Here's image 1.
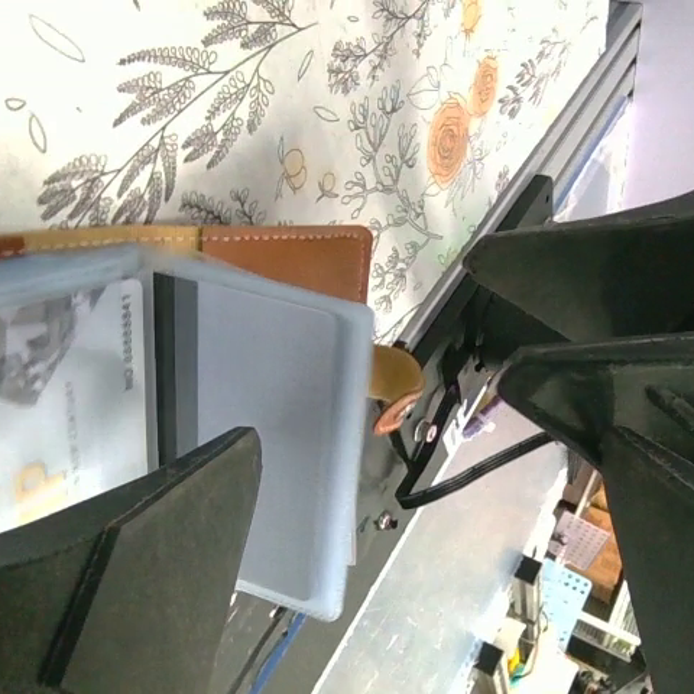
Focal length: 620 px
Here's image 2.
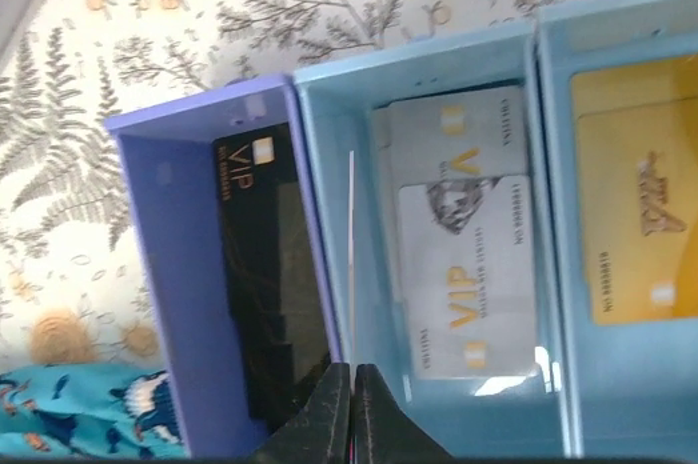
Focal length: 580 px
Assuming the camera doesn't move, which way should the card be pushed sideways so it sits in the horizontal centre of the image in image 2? Left.
